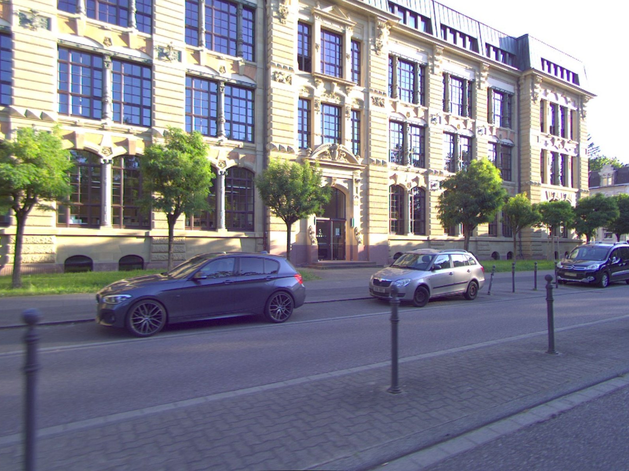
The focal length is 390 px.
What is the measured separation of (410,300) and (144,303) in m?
6.91

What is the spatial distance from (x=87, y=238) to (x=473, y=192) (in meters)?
19.9

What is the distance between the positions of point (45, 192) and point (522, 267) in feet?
78.3

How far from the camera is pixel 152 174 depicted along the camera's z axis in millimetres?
13848

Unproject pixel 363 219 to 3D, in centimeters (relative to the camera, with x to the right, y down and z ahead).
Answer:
(321, -102, 2580)

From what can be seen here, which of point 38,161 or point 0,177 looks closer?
point 0,177

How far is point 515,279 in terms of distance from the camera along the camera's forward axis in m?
16.6

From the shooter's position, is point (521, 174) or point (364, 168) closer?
point (364, 168)

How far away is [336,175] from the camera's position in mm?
24792

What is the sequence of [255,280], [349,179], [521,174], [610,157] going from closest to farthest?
[255,280] < [349,179] < [521,174] < [610,157]

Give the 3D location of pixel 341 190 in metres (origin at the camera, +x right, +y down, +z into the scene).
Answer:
(1.76, -2.88, 25.74)

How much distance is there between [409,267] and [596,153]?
272 feet

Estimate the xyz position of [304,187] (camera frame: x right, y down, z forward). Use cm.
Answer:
(-43, -186, 1558)

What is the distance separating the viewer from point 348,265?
21.7 metres

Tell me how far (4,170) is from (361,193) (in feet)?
62.9

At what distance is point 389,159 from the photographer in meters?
28.4

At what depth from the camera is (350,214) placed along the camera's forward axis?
2524 centimetres

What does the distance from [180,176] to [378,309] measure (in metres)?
8.53

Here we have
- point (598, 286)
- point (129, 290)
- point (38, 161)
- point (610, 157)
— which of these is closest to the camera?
point (129, 290)

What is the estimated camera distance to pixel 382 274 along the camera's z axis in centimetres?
1085

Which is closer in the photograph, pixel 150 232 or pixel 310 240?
pixel 150 232

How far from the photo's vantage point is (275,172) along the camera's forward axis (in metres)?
16.9

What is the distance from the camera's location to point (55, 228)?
16.8 m
